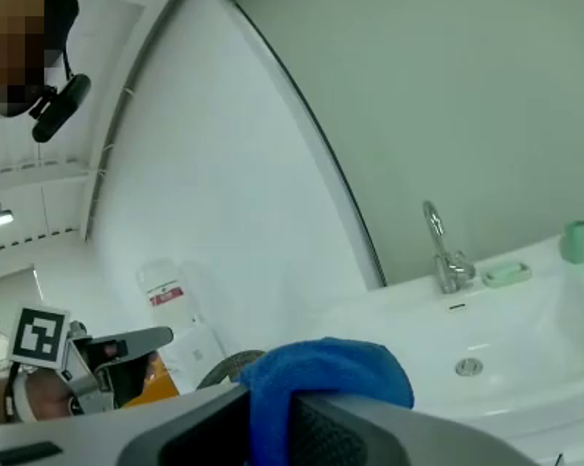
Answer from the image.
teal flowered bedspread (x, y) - no teal flowered bedspread visible
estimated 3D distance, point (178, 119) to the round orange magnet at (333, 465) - round orange magnet not found
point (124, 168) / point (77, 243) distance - 2.46 metres
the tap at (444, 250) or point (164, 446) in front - point (164, 446)
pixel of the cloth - (328, 372)
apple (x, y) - can't see any apple
